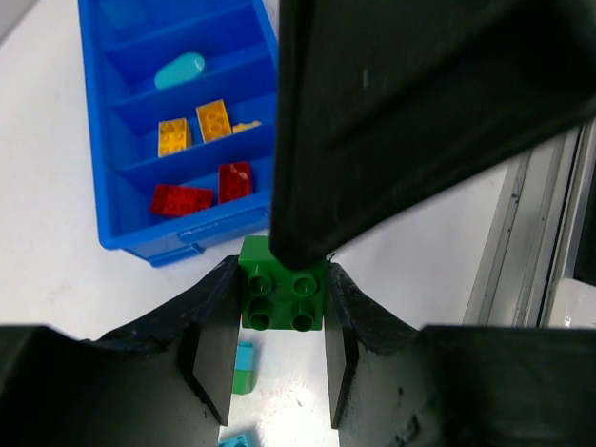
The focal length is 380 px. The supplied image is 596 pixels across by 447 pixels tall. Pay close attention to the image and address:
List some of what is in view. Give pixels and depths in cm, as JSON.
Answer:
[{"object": "bright blue compartmented plastic tray", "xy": [135, 246], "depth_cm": 31.6}, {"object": "small green square plastic brick", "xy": [283, 292], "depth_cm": 13.5}]

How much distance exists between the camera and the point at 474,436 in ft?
0.105

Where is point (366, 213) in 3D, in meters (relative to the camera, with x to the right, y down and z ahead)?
(0.016, -0.002, 0.088)

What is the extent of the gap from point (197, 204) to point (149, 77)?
0.203 metres

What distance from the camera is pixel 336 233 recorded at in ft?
0.307

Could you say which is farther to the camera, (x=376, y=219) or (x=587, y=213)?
(x=587, y=213)

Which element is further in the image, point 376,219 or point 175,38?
point 175,38

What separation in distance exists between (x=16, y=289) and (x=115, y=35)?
32.8 centimetres

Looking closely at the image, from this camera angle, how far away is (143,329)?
78 mm

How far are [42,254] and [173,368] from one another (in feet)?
1.391

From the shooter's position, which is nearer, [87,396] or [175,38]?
[87,396]

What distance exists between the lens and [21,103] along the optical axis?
0.494 meters

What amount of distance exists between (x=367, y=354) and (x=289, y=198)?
0.042 m

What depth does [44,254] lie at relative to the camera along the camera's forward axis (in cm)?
40.7

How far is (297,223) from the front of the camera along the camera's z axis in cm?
9.4

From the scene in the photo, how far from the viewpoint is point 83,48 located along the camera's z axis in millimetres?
392

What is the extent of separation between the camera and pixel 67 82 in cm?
49.8

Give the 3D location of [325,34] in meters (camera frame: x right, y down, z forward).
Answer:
(0.005, -0.037, 0.074)
